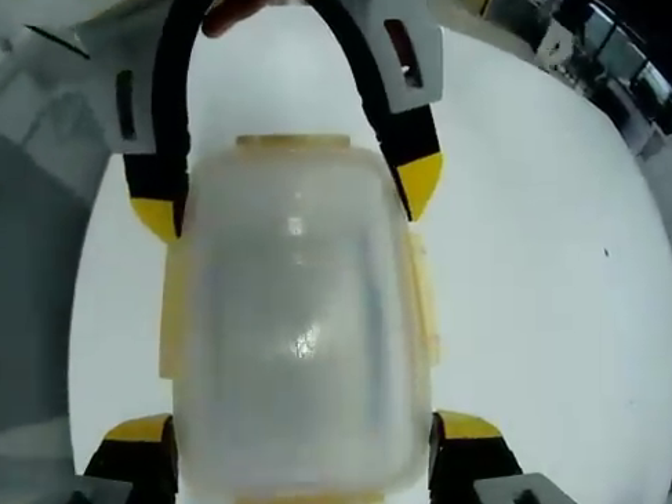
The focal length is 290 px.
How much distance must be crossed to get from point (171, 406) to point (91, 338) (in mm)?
85

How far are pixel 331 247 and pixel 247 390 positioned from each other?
0.309 ft

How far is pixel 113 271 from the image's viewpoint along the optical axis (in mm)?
176

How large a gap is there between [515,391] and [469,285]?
0.323ft

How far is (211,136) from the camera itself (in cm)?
23.6

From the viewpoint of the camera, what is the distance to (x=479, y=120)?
1.010 ft

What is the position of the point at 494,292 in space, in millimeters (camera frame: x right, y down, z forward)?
(133, 30, 216)

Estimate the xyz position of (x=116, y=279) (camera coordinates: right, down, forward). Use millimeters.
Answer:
(-164, 18, 174)

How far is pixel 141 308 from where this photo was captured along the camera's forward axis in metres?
0.17

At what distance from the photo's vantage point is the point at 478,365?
0.19 metres

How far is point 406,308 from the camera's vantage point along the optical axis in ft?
0.54

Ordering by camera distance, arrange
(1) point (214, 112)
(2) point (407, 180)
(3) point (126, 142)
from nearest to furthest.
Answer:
(3) point (126, 142)
(2) point (407, 180)
(1) point (214, 112)

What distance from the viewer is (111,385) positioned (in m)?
0.14

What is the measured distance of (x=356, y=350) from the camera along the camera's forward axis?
0.15 meters

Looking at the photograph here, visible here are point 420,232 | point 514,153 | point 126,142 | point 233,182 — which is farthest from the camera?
point 514,153

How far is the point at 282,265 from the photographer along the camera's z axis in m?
0.17

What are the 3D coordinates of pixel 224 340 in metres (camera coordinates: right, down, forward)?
(-0.060, 0.048, 0.145)

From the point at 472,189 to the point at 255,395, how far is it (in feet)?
0.82

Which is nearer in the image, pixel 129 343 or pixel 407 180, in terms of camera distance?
pixel 407 180

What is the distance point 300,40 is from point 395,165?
0.35 metres

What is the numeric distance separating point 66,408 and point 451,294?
332 millimetres

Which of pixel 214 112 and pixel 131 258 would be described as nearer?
pixel 131 258

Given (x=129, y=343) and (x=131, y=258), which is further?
(x=131, y=258)
